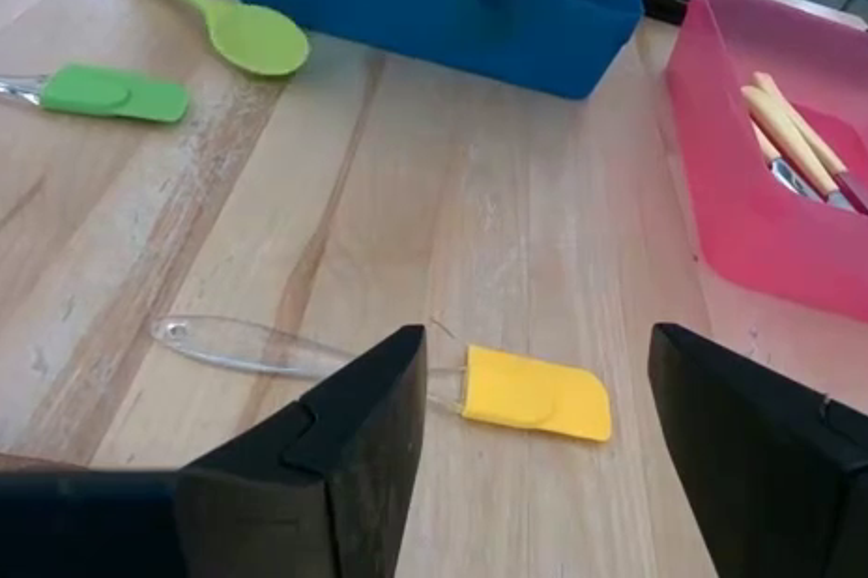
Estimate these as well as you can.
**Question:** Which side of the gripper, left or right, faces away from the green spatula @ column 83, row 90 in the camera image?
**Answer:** right

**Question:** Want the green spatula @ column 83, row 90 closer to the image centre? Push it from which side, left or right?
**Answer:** left

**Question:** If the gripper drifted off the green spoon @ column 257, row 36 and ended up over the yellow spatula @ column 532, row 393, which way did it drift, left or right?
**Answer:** right

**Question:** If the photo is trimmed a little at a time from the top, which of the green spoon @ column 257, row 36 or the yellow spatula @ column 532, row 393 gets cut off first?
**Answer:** the green spoon

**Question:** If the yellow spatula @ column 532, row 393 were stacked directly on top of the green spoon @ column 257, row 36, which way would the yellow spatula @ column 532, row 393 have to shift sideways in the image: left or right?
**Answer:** left

